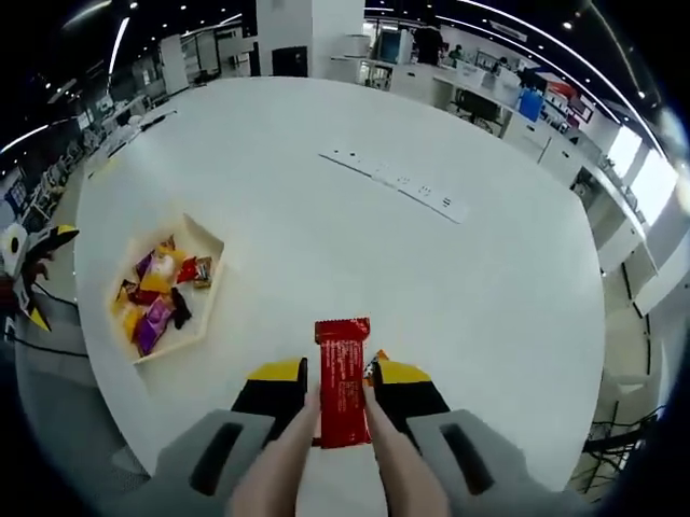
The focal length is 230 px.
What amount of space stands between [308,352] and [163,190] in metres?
0.445

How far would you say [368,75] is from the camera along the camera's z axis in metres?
2.285

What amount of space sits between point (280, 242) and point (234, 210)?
0.353 ft

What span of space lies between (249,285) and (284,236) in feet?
0.269

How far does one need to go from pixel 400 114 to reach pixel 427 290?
0.584 m

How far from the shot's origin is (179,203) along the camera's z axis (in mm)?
332

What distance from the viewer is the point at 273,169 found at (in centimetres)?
38.0

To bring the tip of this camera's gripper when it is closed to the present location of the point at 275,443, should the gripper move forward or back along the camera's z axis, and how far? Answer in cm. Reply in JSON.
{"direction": "back", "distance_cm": 8.2}

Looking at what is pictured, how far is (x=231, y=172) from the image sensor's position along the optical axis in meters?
0.377

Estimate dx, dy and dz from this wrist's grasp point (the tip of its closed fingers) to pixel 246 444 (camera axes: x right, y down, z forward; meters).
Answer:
(-0.037, -0.006, -0.085)

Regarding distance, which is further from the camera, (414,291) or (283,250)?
(283,250)

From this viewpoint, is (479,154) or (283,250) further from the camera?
(479,154)

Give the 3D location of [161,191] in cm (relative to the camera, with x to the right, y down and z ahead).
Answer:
(-38.4, -14.9, 35.4)

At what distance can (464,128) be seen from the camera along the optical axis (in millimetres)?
581

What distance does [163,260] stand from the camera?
0.230m

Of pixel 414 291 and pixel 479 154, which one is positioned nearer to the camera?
pixel 414 291

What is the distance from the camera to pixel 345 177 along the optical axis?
0.371m

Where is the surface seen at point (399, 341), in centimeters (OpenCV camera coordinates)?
(6.0, 8.5, 22.5)

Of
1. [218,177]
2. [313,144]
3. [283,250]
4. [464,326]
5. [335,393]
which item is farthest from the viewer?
[313,144]

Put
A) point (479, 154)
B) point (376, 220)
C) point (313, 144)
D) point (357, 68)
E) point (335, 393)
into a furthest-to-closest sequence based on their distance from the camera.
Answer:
point (357, 68) → point (479, 154) → point (313, 144) → point (376, 220) → point (335, 393)

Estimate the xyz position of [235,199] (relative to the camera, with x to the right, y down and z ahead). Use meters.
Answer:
(-0.174, -0.100, 0.334)

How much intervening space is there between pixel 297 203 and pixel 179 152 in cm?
43.7

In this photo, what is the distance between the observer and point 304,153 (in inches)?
16.23

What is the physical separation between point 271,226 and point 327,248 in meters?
0.087

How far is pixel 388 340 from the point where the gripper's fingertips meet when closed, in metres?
0.108

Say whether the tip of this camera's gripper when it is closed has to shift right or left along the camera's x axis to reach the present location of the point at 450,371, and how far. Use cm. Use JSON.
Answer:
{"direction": "right", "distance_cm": 10.5}

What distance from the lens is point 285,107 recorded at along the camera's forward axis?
0.584 m
